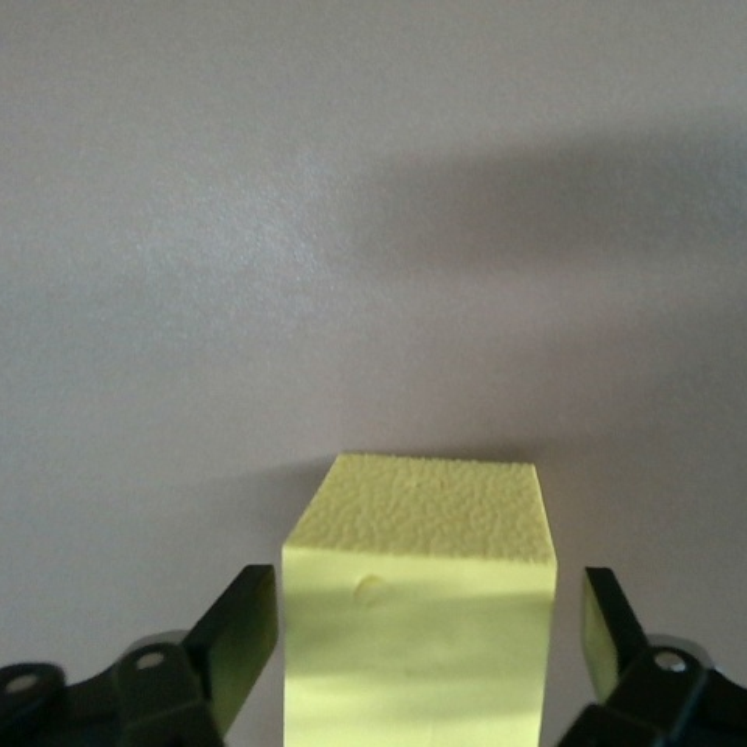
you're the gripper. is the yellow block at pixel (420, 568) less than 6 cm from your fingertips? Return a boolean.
true
